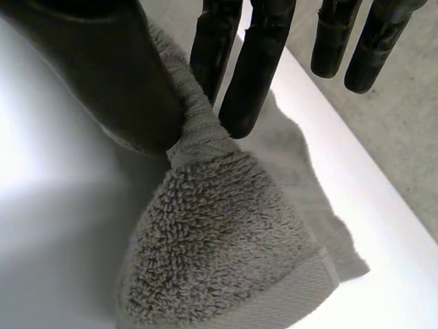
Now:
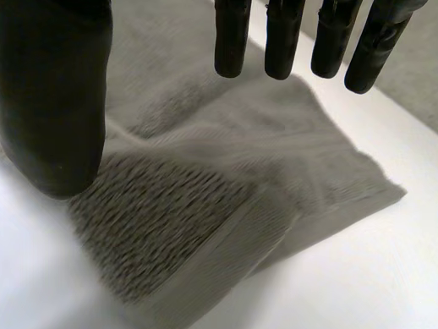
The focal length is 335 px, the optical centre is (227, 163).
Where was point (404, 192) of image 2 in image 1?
[367, 269]
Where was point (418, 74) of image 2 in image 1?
[406, 147]
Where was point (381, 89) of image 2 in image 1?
[368, 150]
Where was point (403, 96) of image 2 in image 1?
[387, 163]
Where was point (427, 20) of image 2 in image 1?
[426, 99]
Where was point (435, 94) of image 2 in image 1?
[417, 170]
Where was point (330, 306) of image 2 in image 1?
out of view
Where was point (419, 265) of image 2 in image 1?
out of view
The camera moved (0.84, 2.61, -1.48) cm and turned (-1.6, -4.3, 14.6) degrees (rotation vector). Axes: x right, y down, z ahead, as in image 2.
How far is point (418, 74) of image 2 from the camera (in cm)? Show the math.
Match in image 1: (406, 147)
Lens distortion: small
Corrected for the turn = (406, 147) rotated by (1.6, 4.3, -14.6) degrees = (429, 87)
Disparity in y = 87 − 74 = 13 px
Pixels from centre = 87 − 163 = -76 px
Depth = (focal length × move down − pixels from centre × move ahead) ÷ disparity = (335 × 2.61 − (-76) × (-1.48)) ÷ 13 = (874.35 − 112.48) ÷ 13 = 761.87 ÷ 13 = 58.6 cm
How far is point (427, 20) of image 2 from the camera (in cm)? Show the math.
Match in image 1: (426, 99)
Lens distortion: small
Corrected for the turn = (426, 99) rotated by (1.6, 4.3, -14.6) degrees = (438, 32)
Disparity in y = 32 − 20 = 12 px
Pixels from centre = 32 − 163 = -131 px
Depth = (focal length × move down − pixels from centre × move ahead) ÷ disparity = (335 × 2.61 − (-131) × (-1.48)) ÷ 12 = (874.35 − 193.88) ÷ 12 = 680.47 ÷ 12 = 56.7 cm
